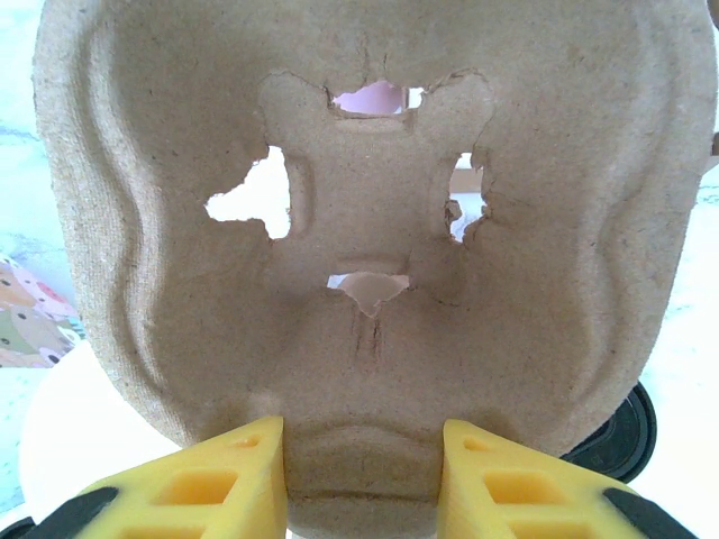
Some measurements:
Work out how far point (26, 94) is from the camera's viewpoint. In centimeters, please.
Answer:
Its depth is about 47.1 centimeters.
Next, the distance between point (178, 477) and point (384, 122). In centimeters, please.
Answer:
Straight line: 8.3 centimeters.
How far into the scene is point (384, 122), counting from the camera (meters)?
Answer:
It's roughly 0.104 meters from the lens.
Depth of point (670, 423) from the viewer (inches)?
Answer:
Close to 11.8 inches.
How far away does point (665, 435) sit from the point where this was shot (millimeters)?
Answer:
That's 300 millimeters.
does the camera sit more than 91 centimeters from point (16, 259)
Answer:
no
